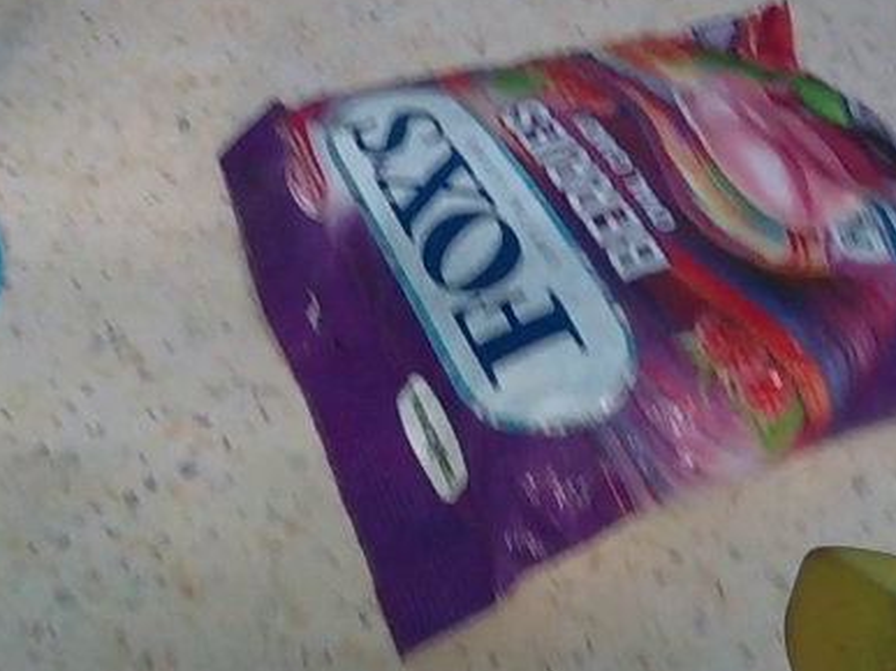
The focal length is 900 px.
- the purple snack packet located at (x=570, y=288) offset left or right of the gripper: 1.8 in right
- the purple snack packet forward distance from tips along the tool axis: 3.4 in
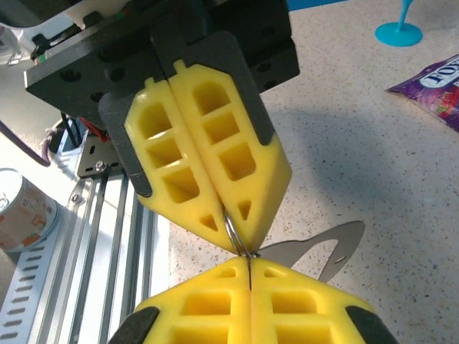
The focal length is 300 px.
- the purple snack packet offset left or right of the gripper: 10.0 in right
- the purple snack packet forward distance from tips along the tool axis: 12.1 in
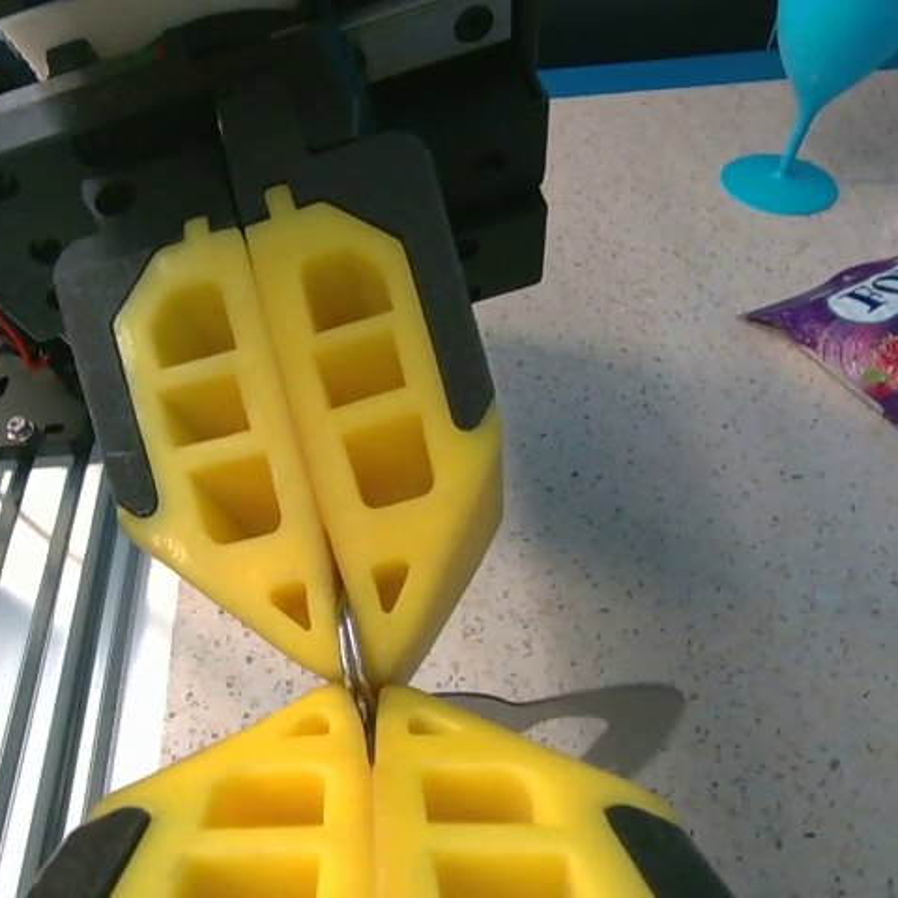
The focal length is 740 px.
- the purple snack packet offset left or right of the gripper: 10.3 in right
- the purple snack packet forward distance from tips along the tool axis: 11.7 in
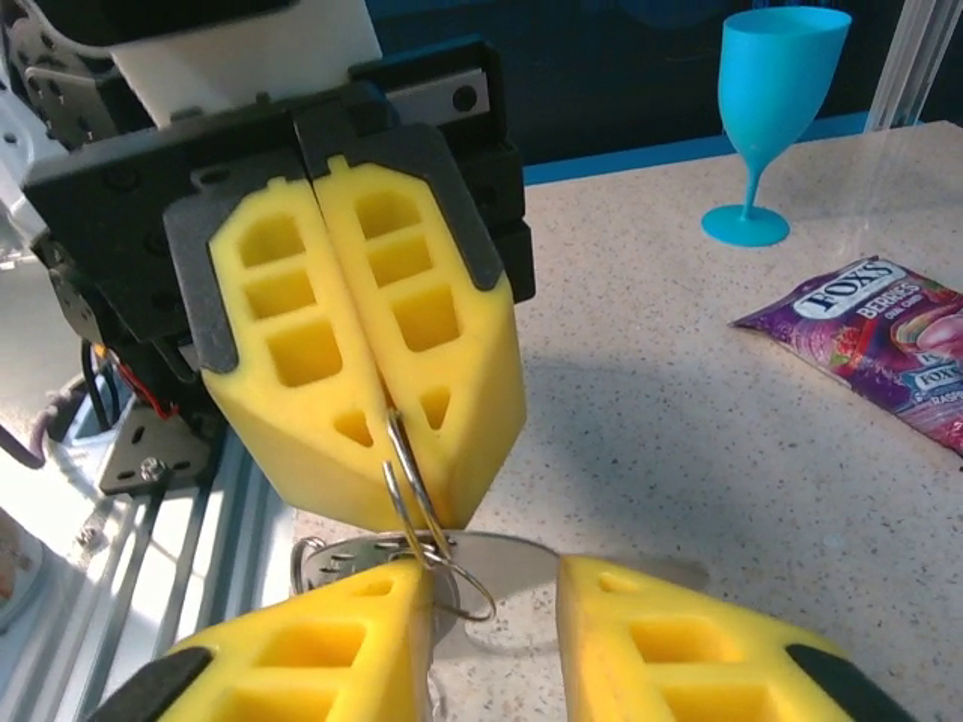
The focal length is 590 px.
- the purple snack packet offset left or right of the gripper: 9.8 in right
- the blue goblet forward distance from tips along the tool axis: 15.3 in
